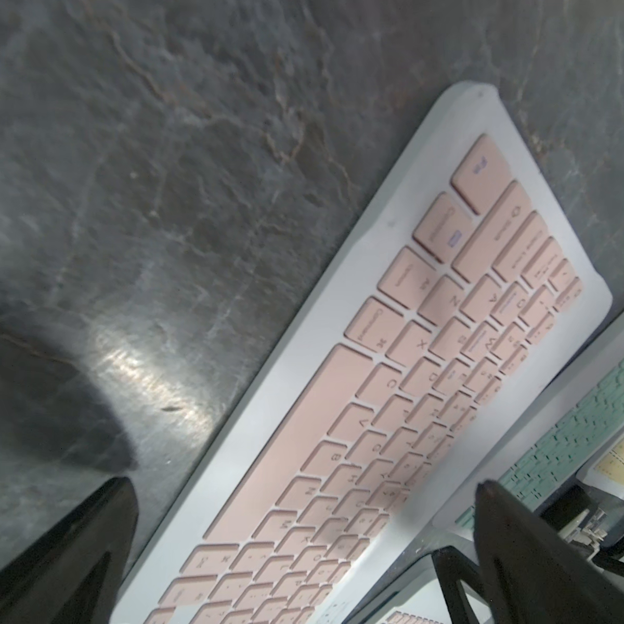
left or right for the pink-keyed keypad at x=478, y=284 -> Right
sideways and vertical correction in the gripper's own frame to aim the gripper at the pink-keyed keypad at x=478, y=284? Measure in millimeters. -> Right by 61 mm, then up by 39 mm
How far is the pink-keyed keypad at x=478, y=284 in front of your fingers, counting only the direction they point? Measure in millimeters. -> 48 mm
